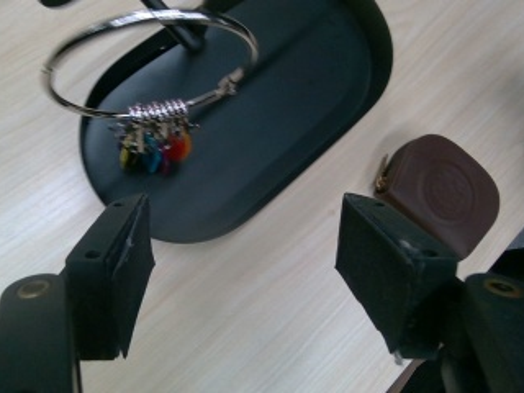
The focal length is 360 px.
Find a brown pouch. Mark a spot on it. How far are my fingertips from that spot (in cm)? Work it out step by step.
Where the fingertips would meet: pixel (241, 220), depth: about 11.4 cm
Brown pouch: pixel (434, 182), depth: about 31.3 cm
Forward = object depth - fingertip depth = 31.3 - 11.4 = 19.9 cm
Right of the fingertips: about 18.8 cm
Down from the fingertips: about -2.0 cm
Distance = sqrt(forward^2 + right^2 + down^2) = sqrt(19.9^2 + 18.8^2 + (-2.0)^2) = 27.4 cm
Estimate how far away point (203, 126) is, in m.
0.30
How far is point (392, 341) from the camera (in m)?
0.08
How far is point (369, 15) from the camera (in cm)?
32.6
